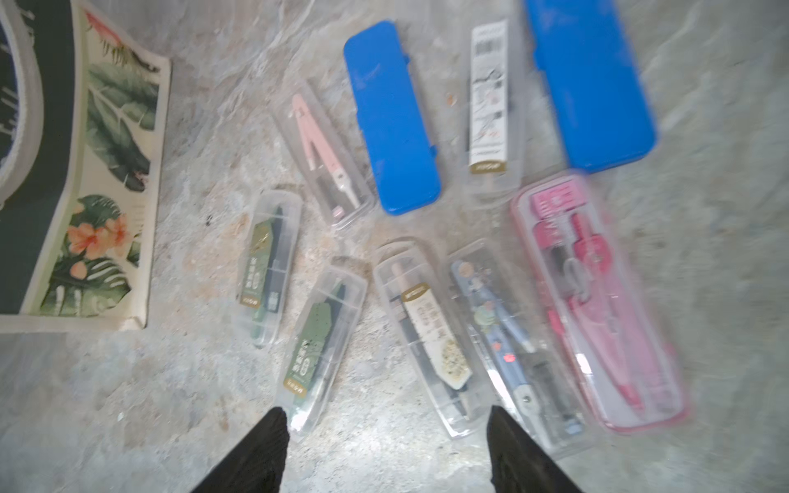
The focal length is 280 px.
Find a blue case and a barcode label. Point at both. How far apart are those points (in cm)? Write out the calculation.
Blue case: at (401, 151), depth ≈ 22.4 cm
Barcode label: at (486, 47), depth ≈ 21.9 cm
Difference across the image ≈ 10.1 cm
Depth difference = 22.4 - 21.9 = 0.5 cm
Total distance = √(difference across the image² + depth difference²) = √(10.1² + 0.5²) = 10.1 cm
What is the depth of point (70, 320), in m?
0.265
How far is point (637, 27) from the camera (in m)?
0.197
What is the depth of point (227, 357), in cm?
26.8
